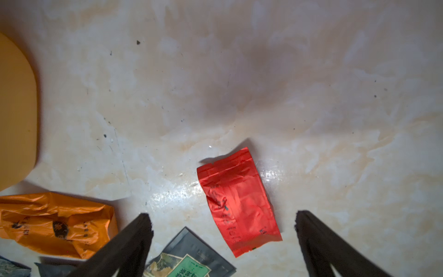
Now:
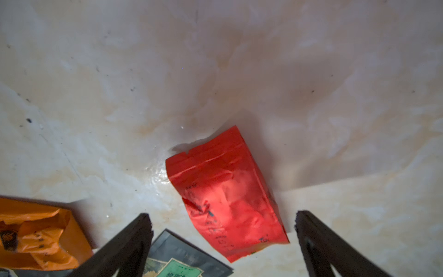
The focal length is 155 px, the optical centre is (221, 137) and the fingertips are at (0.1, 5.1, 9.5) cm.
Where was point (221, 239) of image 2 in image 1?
[231, 230]
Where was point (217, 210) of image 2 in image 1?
[231, 204]
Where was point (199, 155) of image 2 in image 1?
[221, 165]
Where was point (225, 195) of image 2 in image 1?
[238, 193]
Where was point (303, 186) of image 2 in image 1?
[290, 193]
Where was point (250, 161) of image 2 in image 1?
[255, 170]
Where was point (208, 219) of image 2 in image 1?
[224, 212]
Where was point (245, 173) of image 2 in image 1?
[252, 178]
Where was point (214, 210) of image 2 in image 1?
[229, 205]
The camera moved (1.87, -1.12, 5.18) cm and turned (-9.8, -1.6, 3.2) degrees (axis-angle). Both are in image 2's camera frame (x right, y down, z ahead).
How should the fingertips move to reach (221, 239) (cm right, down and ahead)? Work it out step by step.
Same point in image 1: (231, 230)
Lens distortion: small
Without the rotation = (231, 230) rotated by (9.8, 1.6, -3.2) degrees = (238, 196)
Disparity in y = 196 − 239 = -43 px
Pixels from centre = 196 − 137 = 59 px
Depth = (focal length × move down − pixels from centre × move ahead) ÷ disparity = (155 × (-1.12) − 59 × 5.18) ÷ (-43) = (-173.6 − 305.62) ÷ (-43) = -479.22 ÷ (-43) = 11.1 cm
Right of the camera ≈ 0.0 cm
Down from the camera ≈ 6.8 cm
Offset = (right, down, depth) − fingertips = (0.0, 6.8, 11.1) − (0.1, 5.1, 9.5) = (-0.1, 1.7, 1.6) cm
If I closed now, would that point be between the fingertips? no
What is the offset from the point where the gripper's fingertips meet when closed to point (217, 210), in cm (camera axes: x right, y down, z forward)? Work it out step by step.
Same point in image 1: (231, 204)
Lens distortion: small
Without the rotation = (231, 204) rotated by (9.8, 1.6, -3.2) degrees = (238, 174)
Disparity in y = 174 − 210 = -36 px
Pixels from centre = 174 − 137 = 37 px
Depth = (focal length × move down − pixels from centre × move ahead) ÷ disparity = (155 × (-1.12) − 37 × 5.18) ÷ (-36) = (-173.6 − 191.66) ÷ (-36) = -365.26 ÷ (-36) = 10.1 cm
Right of the camera ≈ -0.3 cm
Down from the camera ≈ 4.5 cm
Offset = (right, down, depth) − fingertips = (-0.3, 4.5, 10.1) − (0.1, 5.1, 9.5) = (-0.4, -0.6, 0.6) cm
If I closed now, would that point be between the fingertips? maybe
